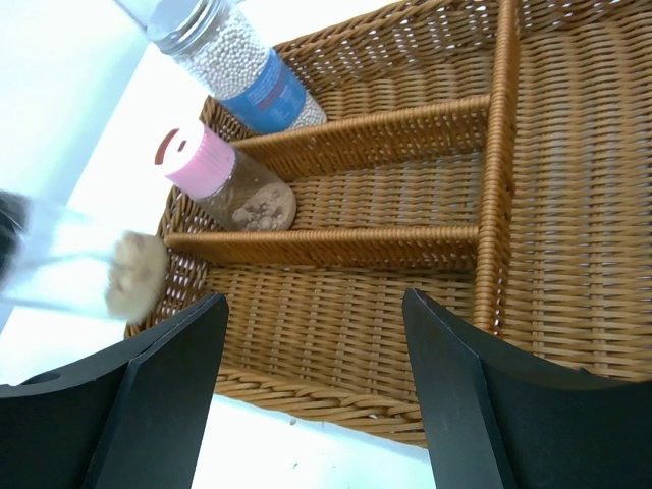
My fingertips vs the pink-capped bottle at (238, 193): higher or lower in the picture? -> In the picture, the fingertips appear lower than the pink-capped bottle at (238, 193).
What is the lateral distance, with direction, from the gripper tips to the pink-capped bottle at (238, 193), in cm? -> Looks like 5.9 cm left.
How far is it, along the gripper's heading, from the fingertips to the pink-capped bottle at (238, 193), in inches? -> 5.5 in along the approach axis.
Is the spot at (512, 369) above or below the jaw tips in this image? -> In the image, the spot at (512, 369) is below the jaw tips.
